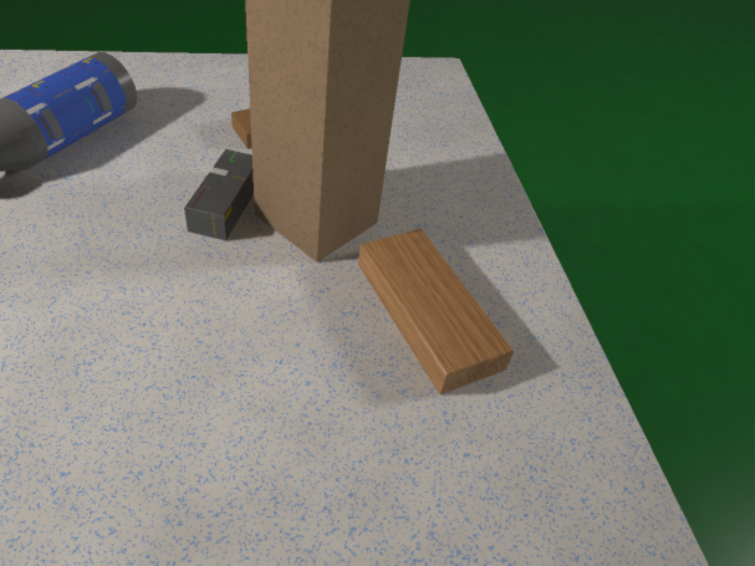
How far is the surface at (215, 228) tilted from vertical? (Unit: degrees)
0
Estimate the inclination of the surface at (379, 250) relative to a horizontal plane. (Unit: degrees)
0
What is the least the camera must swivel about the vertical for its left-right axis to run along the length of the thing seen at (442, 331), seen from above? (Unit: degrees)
64
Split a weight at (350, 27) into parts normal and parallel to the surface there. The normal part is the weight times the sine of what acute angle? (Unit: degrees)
0
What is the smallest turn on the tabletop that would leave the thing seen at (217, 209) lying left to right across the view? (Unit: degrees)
77
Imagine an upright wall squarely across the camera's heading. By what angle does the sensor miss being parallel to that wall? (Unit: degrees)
47
